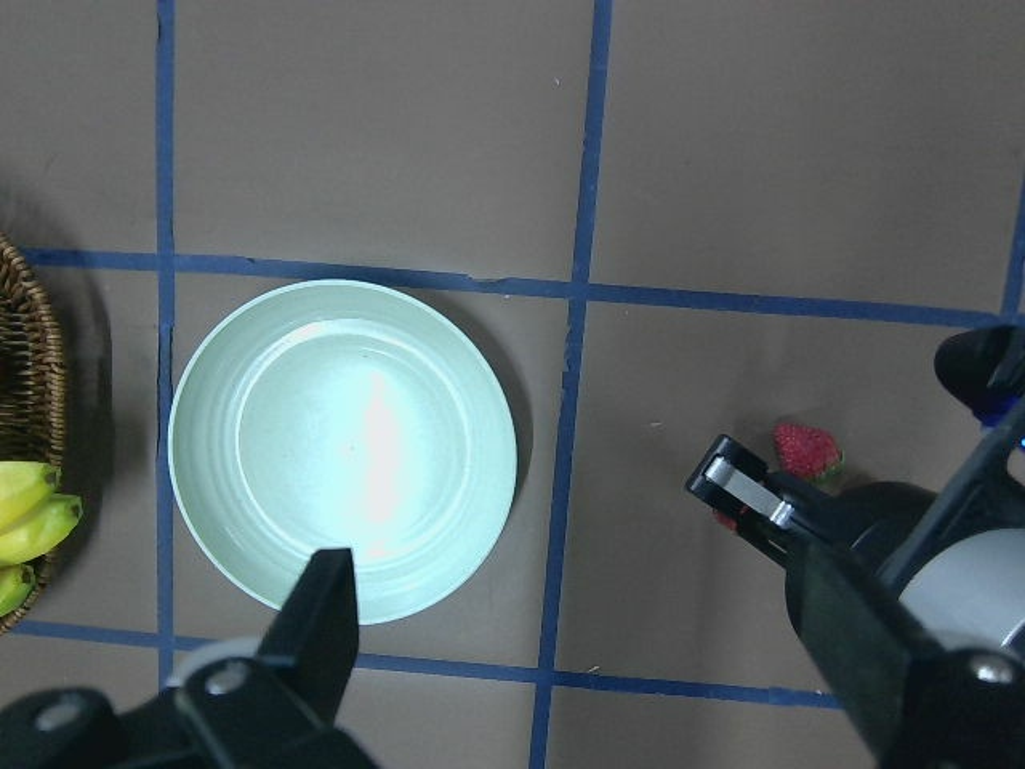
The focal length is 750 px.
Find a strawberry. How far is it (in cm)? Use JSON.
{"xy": [809, 455], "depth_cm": 40.4}
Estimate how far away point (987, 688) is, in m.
0.095
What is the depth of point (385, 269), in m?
0.424
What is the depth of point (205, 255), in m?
0.427
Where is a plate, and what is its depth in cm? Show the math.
Location: (340, 417)
Edge pixels: (170, 418), (515, 480)
Size in the image = √((515 - 170)² + (480 - 418)²) = 351 px
Real size ≈ 19.6 cm
Depth = focal length × real size / size in the image = 750 × 19.6 / 351 = 41.9 cm
